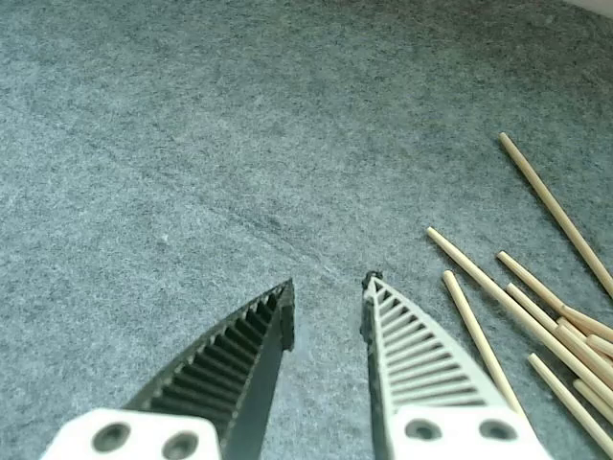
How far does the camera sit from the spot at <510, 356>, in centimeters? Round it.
Approximately 21 cm.
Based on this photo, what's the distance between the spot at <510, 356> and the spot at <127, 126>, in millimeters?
Approximately 252 mm.
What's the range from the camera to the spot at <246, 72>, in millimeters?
Approximately 294 mm.
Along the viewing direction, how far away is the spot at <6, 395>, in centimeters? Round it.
Approximately 19 cm.
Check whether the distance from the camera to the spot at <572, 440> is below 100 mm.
Nope.
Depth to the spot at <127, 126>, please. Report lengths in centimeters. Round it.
Approximately 27 cm.
